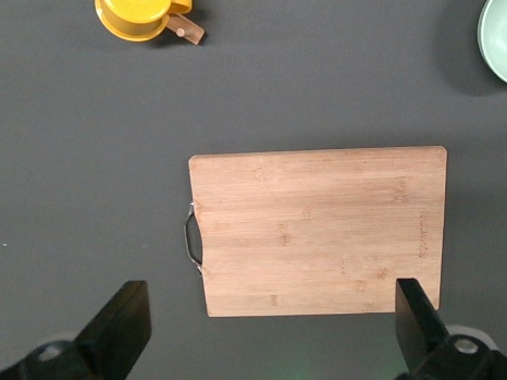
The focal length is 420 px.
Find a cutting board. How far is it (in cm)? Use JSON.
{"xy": [310, 232], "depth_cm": 56.8}
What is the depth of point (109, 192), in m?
0.569
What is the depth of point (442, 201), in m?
0.553
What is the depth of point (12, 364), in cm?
64.4
